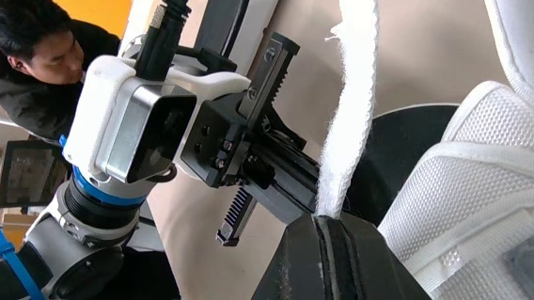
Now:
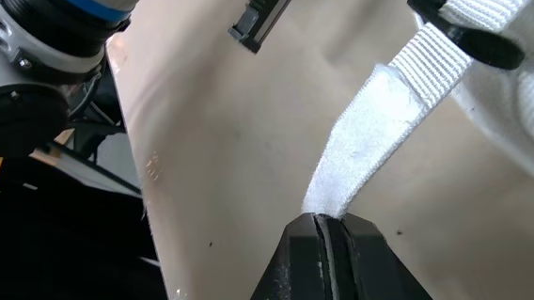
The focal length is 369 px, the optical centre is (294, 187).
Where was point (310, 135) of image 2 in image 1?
hidden
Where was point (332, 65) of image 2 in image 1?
hidden
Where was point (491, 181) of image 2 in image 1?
out of view
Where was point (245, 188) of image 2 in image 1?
out of view
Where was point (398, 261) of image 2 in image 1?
on the gripper
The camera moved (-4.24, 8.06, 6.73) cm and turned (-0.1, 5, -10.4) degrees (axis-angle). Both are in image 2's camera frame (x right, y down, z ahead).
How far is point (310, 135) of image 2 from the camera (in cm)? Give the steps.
In image 1: hidden, so can't triangulate
Depth ≈ 17.5 cm
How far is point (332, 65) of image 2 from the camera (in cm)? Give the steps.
In image 1: hidden, so can't triangulate
Depth ≈ 18.0 cm
